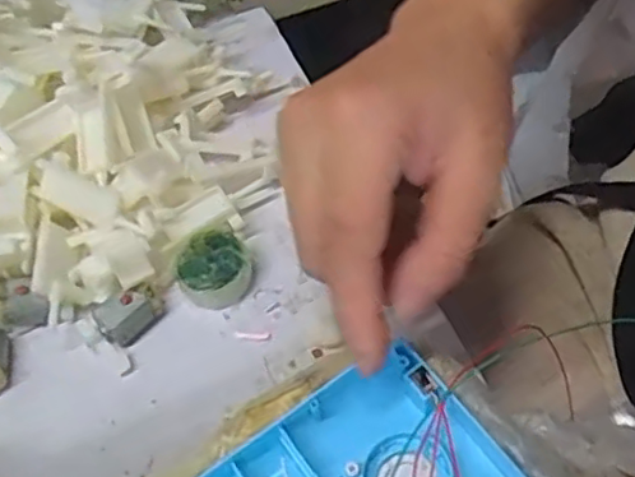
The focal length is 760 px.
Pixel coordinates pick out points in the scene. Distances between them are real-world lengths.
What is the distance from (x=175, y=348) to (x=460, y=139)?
0.163 m

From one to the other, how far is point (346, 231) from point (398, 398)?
7.8 centimetres

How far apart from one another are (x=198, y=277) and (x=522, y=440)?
0.512ft

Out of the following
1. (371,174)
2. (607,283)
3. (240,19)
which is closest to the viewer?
(371,174)

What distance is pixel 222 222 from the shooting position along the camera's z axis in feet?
1.177

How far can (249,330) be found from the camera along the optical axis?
341 mm

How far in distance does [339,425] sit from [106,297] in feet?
0.418

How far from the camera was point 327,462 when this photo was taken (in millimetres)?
269

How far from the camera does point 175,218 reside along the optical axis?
0.361 metres

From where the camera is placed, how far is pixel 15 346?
0.349 metres

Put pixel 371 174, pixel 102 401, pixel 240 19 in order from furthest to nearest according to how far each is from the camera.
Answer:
1. pixel 240 19
2. pixel 102 401
3. pixel 371 174

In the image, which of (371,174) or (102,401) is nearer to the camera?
(371,174)

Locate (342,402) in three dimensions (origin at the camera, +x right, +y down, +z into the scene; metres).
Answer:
(0.010, 0.059, 0.278)

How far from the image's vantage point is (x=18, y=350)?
348mm

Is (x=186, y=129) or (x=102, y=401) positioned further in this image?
(x=186, y=129)

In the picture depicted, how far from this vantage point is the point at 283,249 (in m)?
0.366

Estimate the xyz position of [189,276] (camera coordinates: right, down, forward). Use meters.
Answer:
(-0.055, 0.016, 0.342)

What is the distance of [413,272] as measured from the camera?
24.7 cm

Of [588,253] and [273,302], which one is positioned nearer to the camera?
[273,302]

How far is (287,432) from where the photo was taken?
273 mm

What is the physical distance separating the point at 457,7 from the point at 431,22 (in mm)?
13

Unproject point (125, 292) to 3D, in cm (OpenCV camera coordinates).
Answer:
(-8.2, 2.3, 33.9)

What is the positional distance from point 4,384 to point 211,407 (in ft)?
0.291
